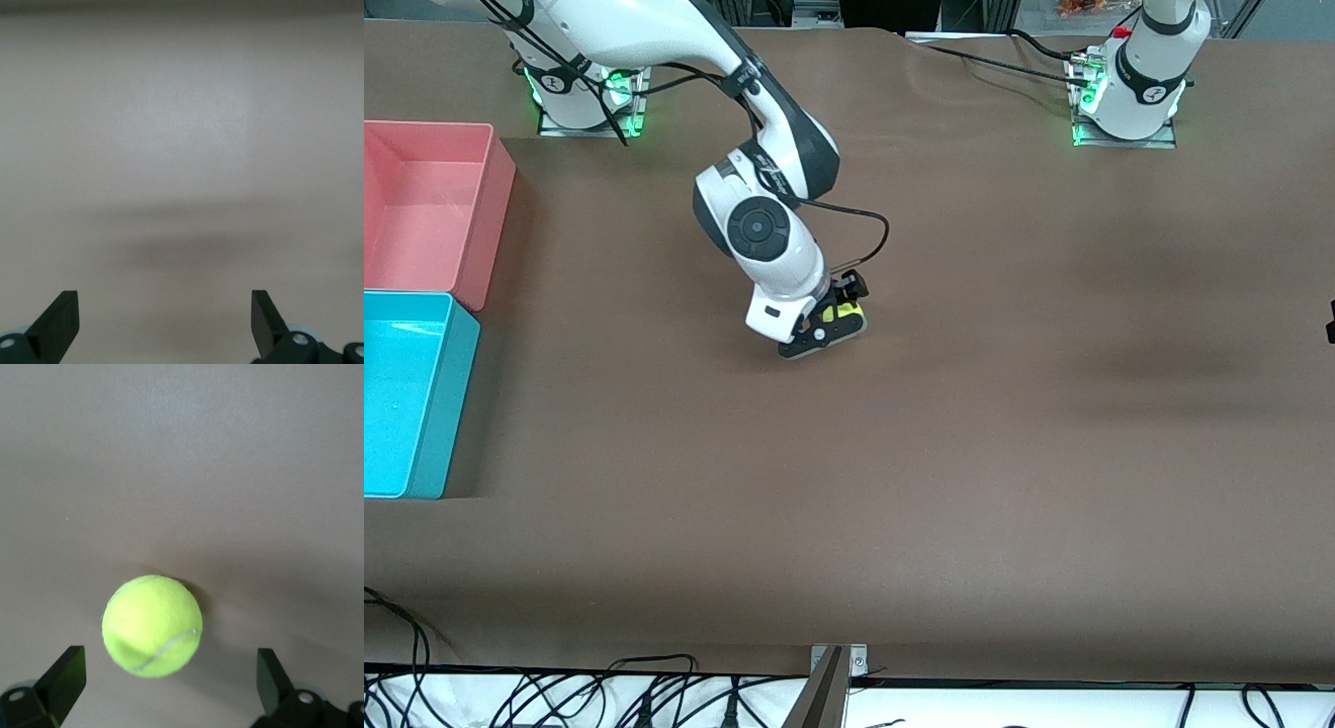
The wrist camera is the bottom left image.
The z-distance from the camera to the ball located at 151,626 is 155 mm.
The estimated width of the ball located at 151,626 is 59 mm.
